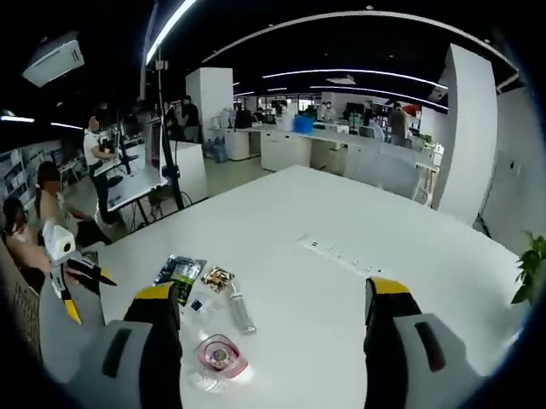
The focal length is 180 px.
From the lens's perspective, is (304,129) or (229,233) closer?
(229,233)

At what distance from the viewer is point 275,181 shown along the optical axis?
35.43 inches

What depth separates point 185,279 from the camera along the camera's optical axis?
370 mm

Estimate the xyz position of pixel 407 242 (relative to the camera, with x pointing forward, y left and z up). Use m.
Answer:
(0.458, -0.446, -0.128)

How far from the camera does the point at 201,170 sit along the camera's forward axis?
208.3 cm

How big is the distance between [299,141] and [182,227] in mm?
2292

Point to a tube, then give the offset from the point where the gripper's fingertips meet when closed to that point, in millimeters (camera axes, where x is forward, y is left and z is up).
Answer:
[241,313], offset (157, 68, -148)

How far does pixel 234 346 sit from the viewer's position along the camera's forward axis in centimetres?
24.3

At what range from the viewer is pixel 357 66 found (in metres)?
2.997

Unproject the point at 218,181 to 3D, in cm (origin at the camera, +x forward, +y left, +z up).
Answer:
(282.3, 86.2, 36.6)

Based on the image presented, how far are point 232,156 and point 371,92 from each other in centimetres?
437.4

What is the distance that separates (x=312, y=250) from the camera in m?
0.470

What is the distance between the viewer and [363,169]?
101.0cm

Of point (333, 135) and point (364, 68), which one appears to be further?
point (364, 68)

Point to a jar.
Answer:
(221, 354)

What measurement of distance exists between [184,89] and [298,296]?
214.71 inches

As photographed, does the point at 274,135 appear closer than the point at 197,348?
No

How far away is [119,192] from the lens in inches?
21.06

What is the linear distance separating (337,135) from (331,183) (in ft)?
7.170
